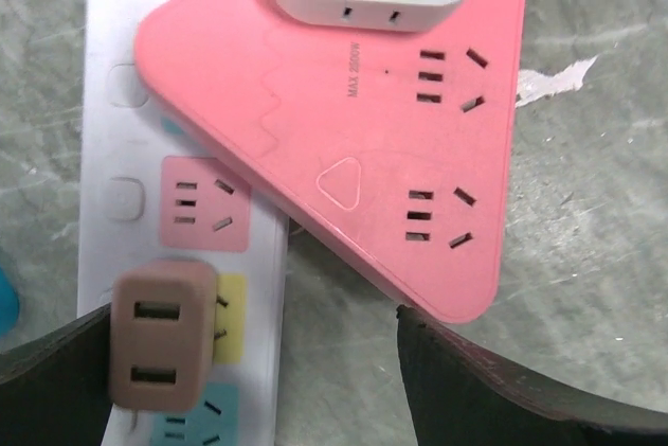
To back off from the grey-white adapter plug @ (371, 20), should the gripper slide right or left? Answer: left
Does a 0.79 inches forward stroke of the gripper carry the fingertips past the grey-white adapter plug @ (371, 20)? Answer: no
